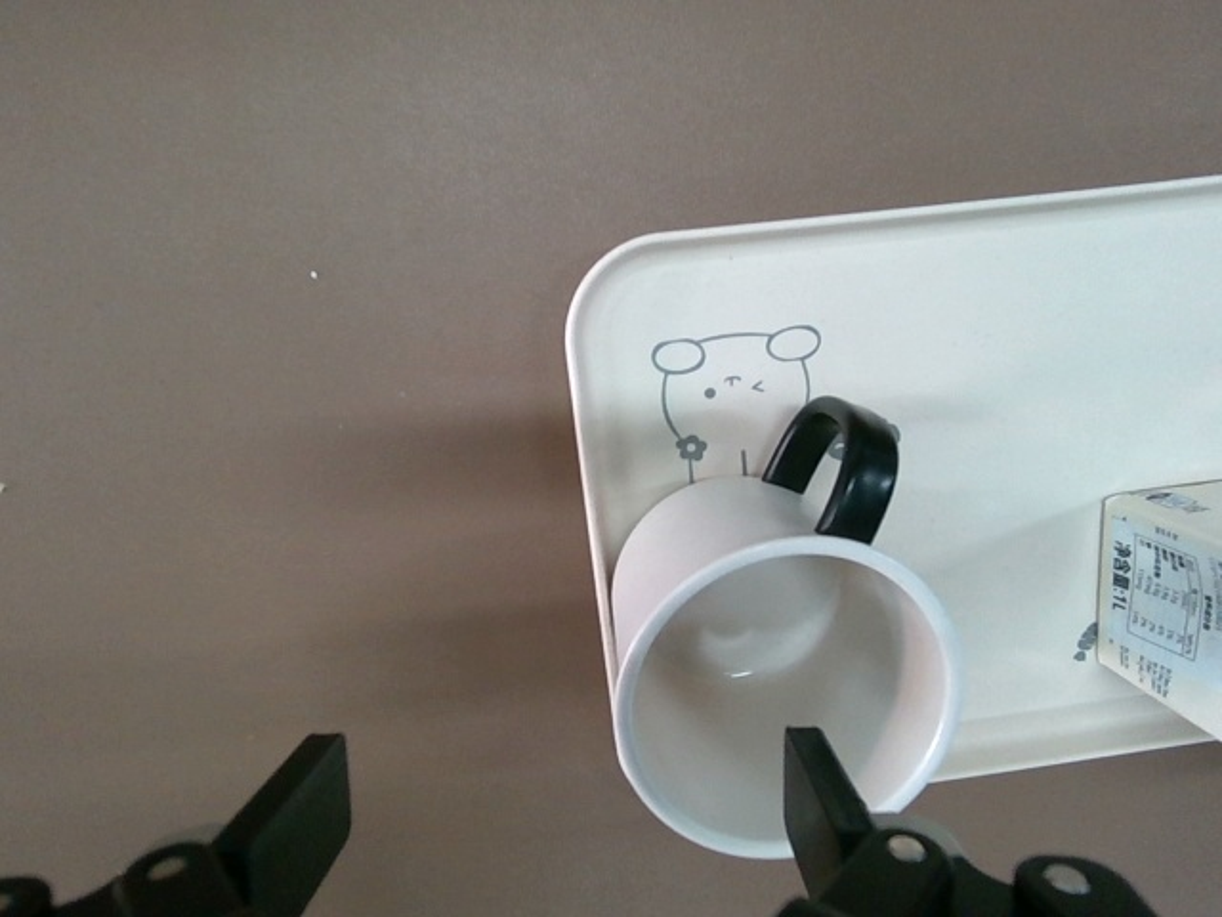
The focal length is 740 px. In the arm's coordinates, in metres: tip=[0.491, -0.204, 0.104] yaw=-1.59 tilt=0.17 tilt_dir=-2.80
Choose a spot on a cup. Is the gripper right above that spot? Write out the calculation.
Cup: at (781, 669)
Spot straight below the gripper: (570, 562)
Offset right in the image: about 0.080 m
Offset up in the image: about -0.045 m
Image right, in the arm's axes = (cos(yaw), sin(yaw)) = (cos(-1.59), sin(-1.59)) = (-0.019, -1.000)
Image up, in the arm's axes = (-sin(yaw), cos(yaw)) = (1.000, -0.019)
Move = offset right * image right + offset up * image up = 0.080 * (-0.019, -1.000) + (-0.045) * (1.000, -0.019) = (-0.047, -0.079) m
New position = tip + move = (0.491, -0.204) + (-0.047, -0.079) = (0.444, -0.283) m
Length of the move = sqrt((-0.047)^2 + (-0.079)^2) = 0.092 m
Lined up (within 0.02 m)? 0.092 >= 0.02, so no
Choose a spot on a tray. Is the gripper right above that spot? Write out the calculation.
Tray: at (993, 306)
Spot straight below the gripper: (570, 562)
Offset right in the image: about 0.153 m
Offset up in the image: about 0.089 m
Image right, in the arm's axes = (cos(yaw), sin(yaw)) = (cos(-1.59), sin(-1.59)) = (-0.019, -1.000)
Image up, in the arm's axes = (-sin(yaw), cos(yaw)) = (1.000, -0.019)
Move = offset right * image right + offset up * image up = 0.153 * (-0.019, -1.000) + 0.089 * (1.000, -0.019) = (0.086, -0.155) m
New position = tip + move = (0.491, -0.204) + (0.086, -0.155) = (0.577, -0.359) m
Length of the move = sqrt(0.086^2 + (-0.155)^2) = 0.177 m
Lined up (within 0.02 m)? 0.177 >= 0.02, so no
